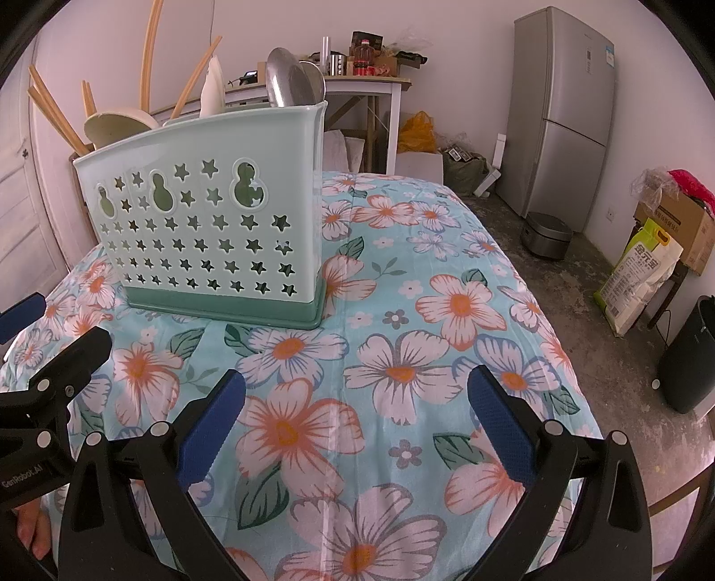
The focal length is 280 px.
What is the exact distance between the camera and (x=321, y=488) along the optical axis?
4.26 inches

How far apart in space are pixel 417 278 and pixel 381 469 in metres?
0.152

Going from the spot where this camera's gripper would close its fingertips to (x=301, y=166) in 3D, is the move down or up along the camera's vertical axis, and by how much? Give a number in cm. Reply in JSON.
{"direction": "up", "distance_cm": 10.0}

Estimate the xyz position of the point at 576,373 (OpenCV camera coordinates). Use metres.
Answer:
(0.784, 0.273, 0.703)

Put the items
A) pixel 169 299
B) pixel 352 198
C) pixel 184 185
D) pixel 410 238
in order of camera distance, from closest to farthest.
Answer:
pixel 184 185, pixel 169 299, pixel 410 238, pixel 352 198

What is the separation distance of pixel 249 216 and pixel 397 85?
0.897 meters

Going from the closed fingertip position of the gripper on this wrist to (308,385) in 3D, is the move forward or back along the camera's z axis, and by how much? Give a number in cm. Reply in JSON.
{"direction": "forward", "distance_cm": 2.6}

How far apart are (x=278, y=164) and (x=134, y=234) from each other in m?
0.125

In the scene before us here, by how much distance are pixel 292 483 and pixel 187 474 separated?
70 mm

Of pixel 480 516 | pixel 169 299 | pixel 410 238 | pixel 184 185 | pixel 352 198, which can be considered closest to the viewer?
pixel 480 516

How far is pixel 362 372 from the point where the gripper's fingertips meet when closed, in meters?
0.036

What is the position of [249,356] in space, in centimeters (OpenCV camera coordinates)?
(-6.9, 4.0, 16.8)

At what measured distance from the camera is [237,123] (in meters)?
0.103

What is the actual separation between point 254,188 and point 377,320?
0.121 m

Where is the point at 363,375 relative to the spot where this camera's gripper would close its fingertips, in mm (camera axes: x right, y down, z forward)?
(4, 12, 33)

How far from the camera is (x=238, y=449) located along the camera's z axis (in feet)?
0.392

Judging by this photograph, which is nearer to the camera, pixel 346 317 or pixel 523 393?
pixel 523 393

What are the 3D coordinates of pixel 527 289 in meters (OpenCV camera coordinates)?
(0.174, -0.007, 0.237)

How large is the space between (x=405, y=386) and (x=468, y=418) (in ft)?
0.142

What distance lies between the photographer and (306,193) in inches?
5.32

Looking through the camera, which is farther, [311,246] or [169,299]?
[169,299]

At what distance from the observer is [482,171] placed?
1.741 meters

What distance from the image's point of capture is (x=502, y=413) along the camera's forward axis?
76 millimetres

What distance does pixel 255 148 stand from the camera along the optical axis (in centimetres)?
11.3

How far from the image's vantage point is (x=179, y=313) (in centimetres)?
19.3

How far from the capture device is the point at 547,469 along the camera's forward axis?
4.6 cm

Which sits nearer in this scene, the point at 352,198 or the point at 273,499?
the point at 273,499
